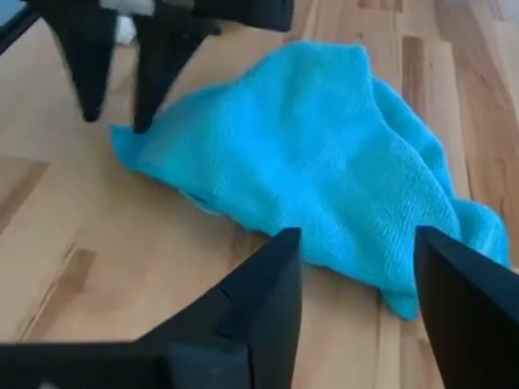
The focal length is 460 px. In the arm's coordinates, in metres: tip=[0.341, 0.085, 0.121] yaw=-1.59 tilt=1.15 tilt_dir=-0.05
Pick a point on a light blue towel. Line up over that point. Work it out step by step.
Light blue towel: at (297, 146)
Where the gripper would land: below the picture
Offset right in the picture: about -0.016 m
Offset up in the picture: about 0.122 m
Picture right, in the arm's axes = (cos(yaw), sin(yaw)) = (cos(-1.59), sin(-1.59)) = (-0.019, -1.000)
Picture up, in the arm's axes = (-sin(yaw), cos(yaw)) = (1.000, -0.019)
Move = offset right * picture right + offset up * picture up = -0.016 * (-0.019, -1.000) + 0.122 * (1.000, -0.019) = (0.122, 0.014) m
Goal = tip + move = (0.341, 0.085) + (0.122, 0.014) = (0.463, 0.099) m
Length of the move = sqrt(0.122^2 + 0.014^2) = 0.123 m
Lined up before moving (within 0.02 m)? 0.123 >= 0.02, so no
